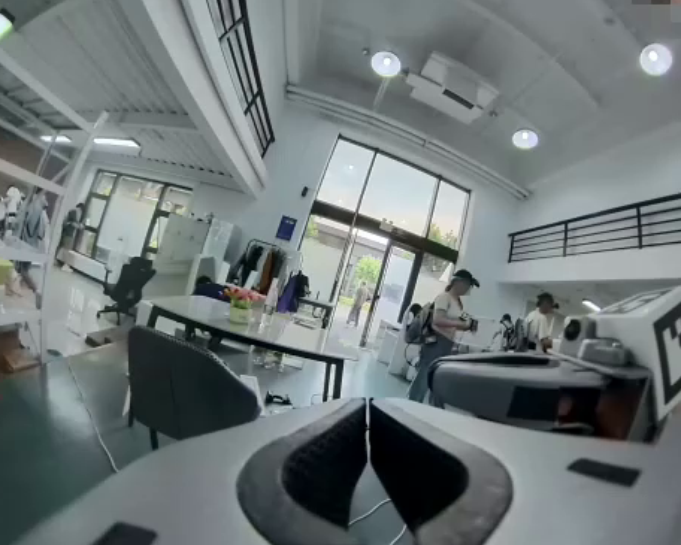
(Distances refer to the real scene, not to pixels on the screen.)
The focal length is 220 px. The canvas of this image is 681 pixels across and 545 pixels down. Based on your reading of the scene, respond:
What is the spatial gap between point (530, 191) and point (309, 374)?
6.383m

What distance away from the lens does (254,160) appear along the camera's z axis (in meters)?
3.577

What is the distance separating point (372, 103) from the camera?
4.320 metres

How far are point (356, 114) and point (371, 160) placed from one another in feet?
3.549

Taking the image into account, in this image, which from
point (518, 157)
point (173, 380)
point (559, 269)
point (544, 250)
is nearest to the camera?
point (173, 380)

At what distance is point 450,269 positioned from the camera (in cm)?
498.8

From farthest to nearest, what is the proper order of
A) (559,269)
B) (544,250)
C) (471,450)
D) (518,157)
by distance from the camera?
(518,157) → (544,250) → (559,269) → (471,450)

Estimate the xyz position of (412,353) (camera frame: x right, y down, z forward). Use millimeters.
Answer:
(1180, 1331, 3446)

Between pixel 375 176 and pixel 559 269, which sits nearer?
pixel 559 269

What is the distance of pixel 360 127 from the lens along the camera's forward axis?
15.557 ft

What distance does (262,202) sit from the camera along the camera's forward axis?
177.15 inches

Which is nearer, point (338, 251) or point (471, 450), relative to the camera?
point (471, 450)

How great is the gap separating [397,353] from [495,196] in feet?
15.414

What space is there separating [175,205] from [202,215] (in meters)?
1.038

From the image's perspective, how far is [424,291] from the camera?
16.110 feet

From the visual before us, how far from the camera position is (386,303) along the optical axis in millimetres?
4837

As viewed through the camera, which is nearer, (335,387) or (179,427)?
(179,427)

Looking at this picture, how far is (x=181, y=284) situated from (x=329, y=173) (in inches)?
147.40

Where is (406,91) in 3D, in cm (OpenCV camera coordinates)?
(136.4, -403.0, 413.2)

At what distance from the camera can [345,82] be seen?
4.291 m

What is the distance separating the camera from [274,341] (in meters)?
1.085

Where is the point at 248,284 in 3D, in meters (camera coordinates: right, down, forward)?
(-1.174, 0.145, 2.810)

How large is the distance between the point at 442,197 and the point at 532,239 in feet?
7.732
